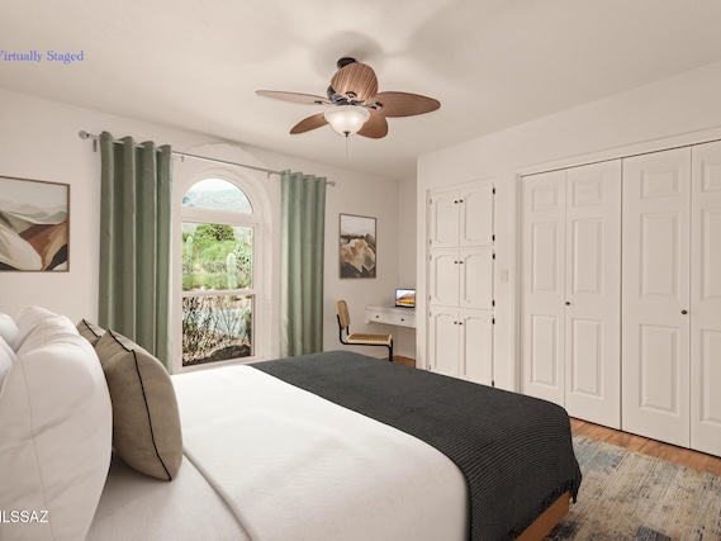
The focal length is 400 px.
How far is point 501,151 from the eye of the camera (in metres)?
3.67

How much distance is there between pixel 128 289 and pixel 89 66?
163 cm

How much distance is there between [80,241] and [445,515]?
128 inches

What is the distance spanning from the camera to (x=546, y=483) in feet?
5.15

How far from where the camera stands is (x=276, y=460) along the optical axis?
3.91ft

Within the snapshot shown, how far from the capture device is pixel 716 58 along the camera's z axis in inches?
99.1

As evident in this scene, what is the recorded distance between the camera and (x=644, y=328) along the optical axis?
293cm

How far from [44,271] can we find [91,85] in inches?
55.7

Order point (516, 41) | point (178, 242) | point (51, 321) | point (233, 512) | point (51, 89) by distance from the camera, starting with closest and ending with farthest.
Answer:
point (233, 512) < point (51, 321) < point (516, 41) < point (51, 89) < point (178, 242)

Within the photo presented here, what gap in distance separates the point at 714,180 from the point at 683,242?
417 mm

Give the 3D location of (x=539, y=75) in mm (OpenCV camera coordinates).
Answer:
(1171, -1284, 2663)

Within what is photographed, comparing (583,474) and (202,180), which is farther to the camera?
(202,180)

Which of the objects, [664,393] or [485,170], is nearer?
[664,393]

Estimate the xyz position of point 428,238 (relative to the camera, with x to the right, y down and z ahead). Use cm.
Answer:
(74, -35, 437)

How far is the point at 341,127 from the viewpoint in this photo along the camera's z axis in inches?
93.0

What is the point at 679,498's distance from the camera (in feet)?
7.02

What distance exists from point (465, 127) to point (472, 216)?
84 cm

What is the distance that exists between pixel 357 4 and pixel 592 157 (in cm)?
219

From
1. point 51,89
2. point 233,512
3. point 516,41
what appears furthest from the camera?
point 51,89

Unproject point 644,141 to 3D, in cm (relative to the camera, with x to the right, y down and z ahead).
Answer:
(198, -90, 286)

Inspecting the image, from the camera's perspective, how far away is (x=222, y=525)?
925mm

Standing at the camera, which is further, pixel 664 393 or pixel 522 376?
pixel 522 376

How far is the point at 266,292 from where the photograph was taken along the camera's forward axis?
4.24 metres
